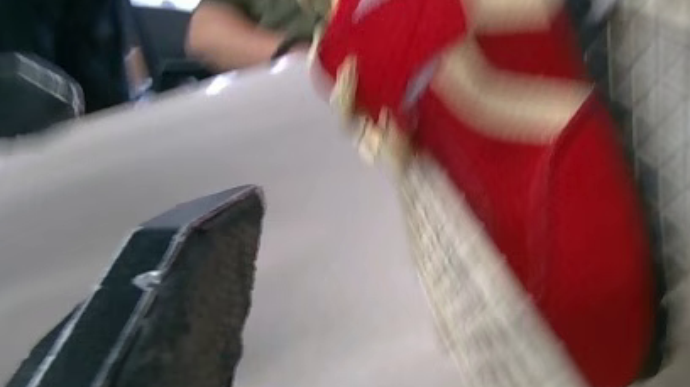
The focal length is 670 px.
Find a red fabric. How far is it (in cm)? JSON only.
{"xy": [555, 205], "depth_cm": 15.6}
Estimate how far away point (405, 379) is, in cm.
23.4
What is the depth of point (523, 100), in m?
0.156
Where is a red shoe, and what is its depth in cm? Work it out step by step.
Position in the image: (445, 44)
Edge pixels: (387, 145), (584, 73)
Apparent size = √((584 − 387)² + (145 − 73)²) = 210 px
True size ≈ 5.1 cm
Distance = focal length × true size ÷ apparent size = 670 × 5.1 ÷ 210 = 16.3 cm
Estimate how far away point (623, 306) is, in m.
0.159
